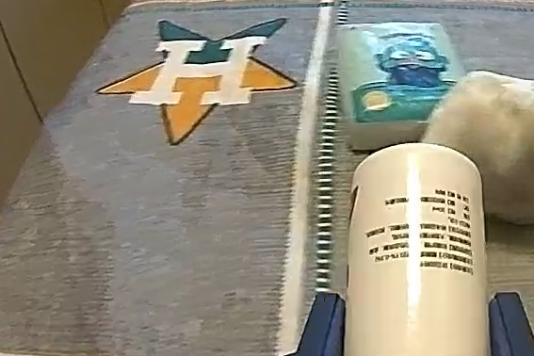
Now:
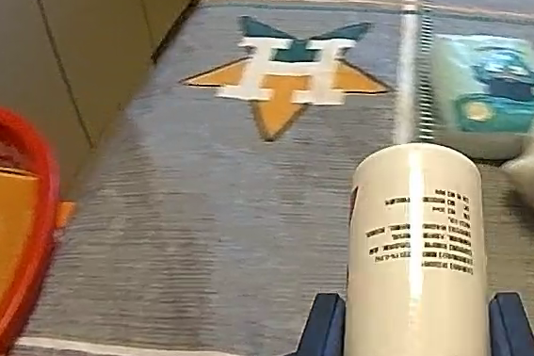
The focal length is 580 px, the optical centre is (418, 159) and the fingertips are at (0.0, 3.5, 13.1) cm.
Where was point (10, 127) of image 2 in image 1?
out of view
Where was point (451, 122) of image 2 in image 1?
[350, 114]
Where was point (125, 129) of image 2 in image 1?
[42, 141]
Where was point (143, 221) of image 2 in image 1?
[51, 232]
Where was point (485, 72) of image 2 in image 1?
[389, 59]
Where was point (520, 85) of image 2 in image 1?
[426, 70]
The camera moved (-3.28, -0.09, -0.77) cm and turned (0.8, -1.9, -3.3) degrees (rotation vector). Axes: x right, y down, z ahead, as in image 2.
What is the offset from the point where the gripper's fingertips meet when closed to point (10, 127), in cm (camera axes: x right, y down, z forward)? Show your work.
Same point in image 1: out of view, so can't triangulate
Depth by eye ≈ 23.9 cm
Right of the camera ≈ -20.5 cm
Down from the camera ≈ -1.6 cm
From the fingertips = (right, down, depth) - fingertips = (-20.5, -1.6, 23.9) - (0.0, 3.5, 13.1) = (-20.5, -5.1, 10.8) cm
If I closed now, would that point be between the fingertips? no
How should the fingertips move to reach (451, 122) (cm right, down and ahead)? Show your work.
Same point in image 1: (350, 114)
Lens distortion: small
Corrected for the turn = (350, 114) rotated by (-0.8, 1.9, 3.3) degrees = (372, 119)
Disparity in x = 372 - 451 = -79 px
Pixels from centre = 372 - 418 = -46 px
Depth = (focal length * move right - pixels from centre * move ahead) / disparity = (580 * (-3.28) - (-46) * (-0.77)) / (-79) = (-1902.4 - 35.42) / (-79) = -1937.82 / (-79) = 24.5 cm
Right of the camera = (x - centre x) * depth / focal length = (451 - 418) * 24.5 / 580 = 1.4 cm
Down from the camera = (y - centre y) * depth / focal length = (122 - 159) * 24.5 / 580 = -1.6 cm
From the fingertips = (right, down, depth) - fingertips = (1.4, -1.6, 24.5) - (0.0, 3.5, 13.1) = (1.4, -5.1, 11.4) cm
If I closed now, would that point be between the fingertips? no
